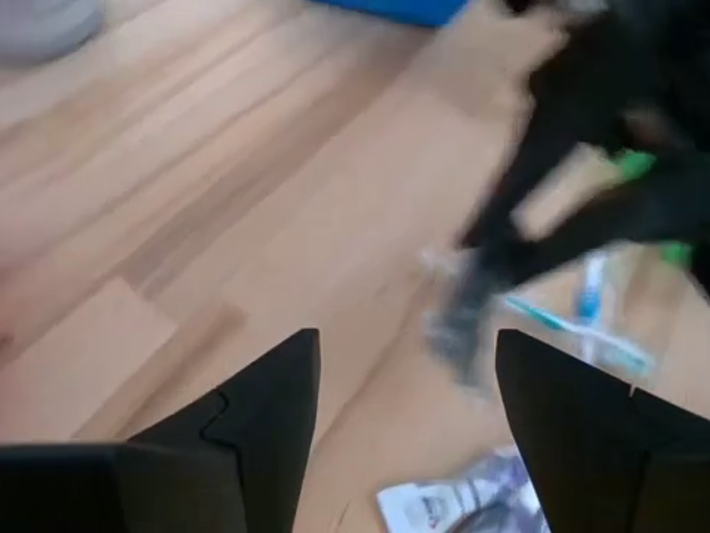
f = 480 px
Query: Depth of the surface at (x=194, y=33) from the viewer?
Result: about 32.3cm
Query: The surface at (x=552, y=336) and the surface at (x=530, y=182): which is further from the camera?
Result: the surface at (x=552, y=336)
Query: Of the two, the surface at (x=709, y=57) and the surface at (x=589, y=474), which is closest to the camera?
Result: the surface at (x=589, y=474)
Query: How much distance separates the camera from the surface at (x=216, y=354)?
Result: about 24.8cm
